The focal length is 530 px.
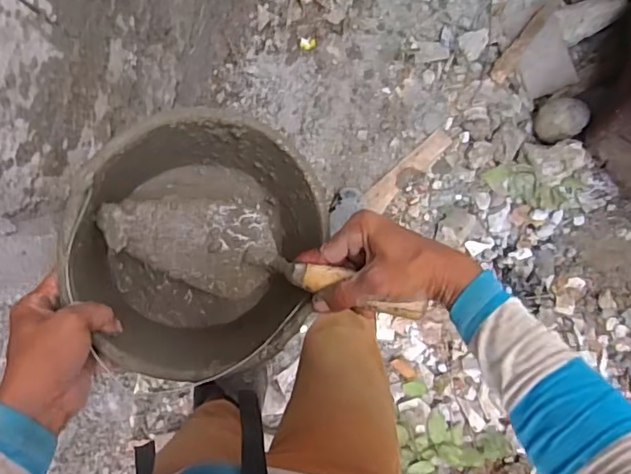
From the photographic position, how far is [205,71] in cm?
120.1

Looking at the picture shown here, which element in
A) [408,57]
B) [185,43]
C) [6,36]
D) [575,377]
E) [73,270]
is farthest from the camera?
[408,57]

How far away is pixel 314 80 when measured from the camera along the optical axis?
1249 mm

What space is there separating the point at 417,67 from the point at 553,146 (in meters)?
0.365

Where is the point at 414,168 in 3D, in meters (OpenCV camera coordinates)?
(0.238, -0.165, 1.277)

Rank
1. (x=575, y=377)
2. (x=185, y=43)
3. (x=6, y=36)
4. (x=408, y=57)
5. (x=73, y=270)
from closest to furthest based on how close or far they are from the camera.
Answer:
1. (x=575, y=377)
2. (x=73, y=270)
3. (x=6, y=36)
4. (x=185, y=43)
5. (x=408, y=57)

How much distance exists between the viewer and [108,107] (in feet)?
2.684

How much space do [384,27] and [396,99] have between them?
17.3 centimetres

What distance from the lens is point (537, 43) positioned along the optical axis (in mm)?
1275

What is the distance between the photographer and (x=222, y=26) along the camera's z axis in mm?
1200

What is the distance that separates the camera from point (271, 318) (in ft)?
1.938

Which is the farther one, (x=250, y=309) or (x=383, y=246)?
(x=250, y=309)

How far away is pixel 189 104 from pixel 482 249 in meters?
0.775

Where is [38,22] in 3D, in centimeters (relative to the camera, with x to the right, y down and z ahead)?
(-29.1, -22.5, 55.3)

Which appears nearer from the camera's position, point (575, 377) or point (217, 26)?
point (575, 377)

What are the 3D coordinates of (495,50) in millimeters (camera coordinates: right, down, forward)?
(432, -448, 1282)

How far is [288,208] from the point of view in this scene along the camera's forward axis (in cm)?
56.5

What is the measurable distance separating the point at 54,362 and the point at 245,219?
8.05 inches

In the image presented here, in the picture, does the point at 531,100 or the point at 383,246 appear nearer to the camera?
the point at 383,246

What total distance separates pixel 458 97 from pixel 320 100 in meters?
0.334

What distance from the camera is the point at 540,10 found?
4.226ft

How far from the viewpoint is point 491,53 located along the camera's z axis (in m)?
1.280

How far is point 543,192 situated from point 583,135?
0.507 ft
